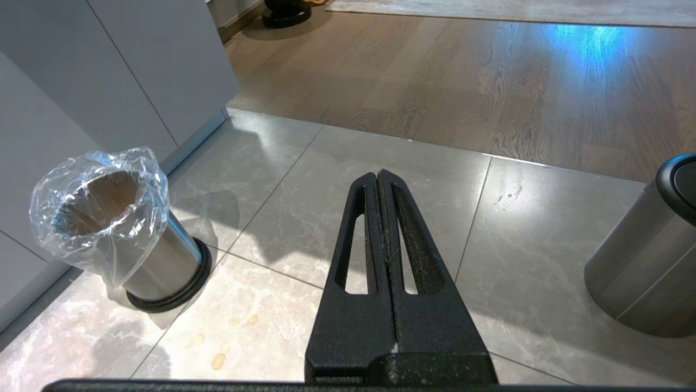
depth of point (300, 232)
95.7 cm

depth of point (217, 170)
116.4 cm

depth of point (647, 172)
94.4 cm

